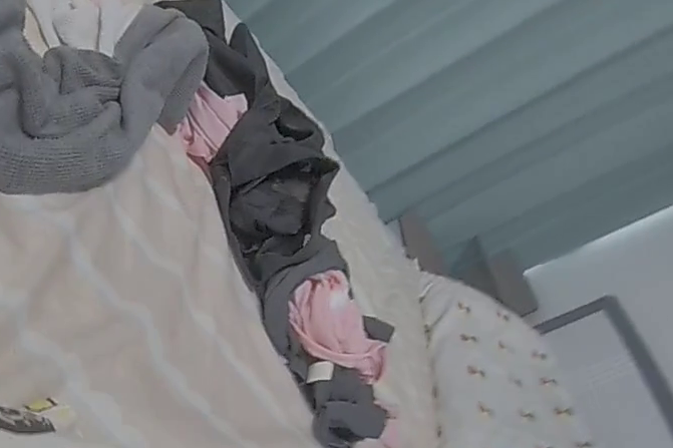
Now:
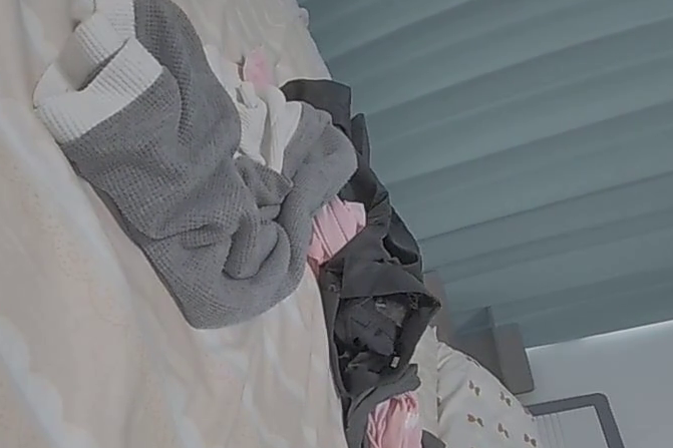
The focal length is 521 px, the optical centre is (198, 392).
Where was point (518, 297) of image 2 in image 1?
[503, 219]
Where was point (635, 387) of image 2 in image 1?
[648, 287]
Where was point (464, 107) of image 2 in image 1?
[396, 32]
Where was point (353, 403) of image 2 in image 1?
[267, 292]
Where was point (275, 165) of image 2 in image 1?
[105, 51]
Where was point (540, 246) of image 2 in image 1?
[512, 159]
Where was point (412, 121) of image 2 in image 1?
[348, 61]
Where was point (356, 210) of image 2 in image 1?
[236, 101]
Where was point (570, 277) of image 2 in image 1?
[551, 185]
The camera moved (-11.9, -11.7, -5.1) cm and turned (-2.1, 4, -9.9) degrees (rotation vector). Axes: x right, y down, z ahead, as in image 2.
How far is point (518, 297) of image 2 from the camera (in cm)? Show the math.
Match in image 1: (503, 219)
Lens distortion: too large to triangulate
Estimated depth ≈ 153.4 cm
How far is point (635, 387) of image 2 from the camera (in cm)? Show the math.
Match in image 1: (648, 287)
Lens distortion: too large to triangulate
Estimated depth ≈ 122.9 cm
